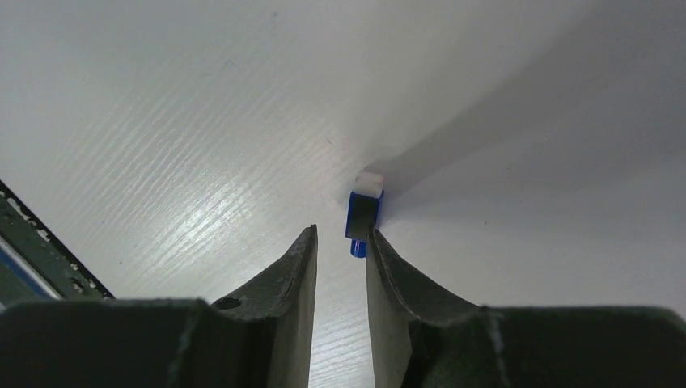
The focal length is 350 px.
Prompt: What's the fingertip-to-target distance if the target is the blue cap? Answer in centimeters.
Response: I'd put it at 2.0 cm.

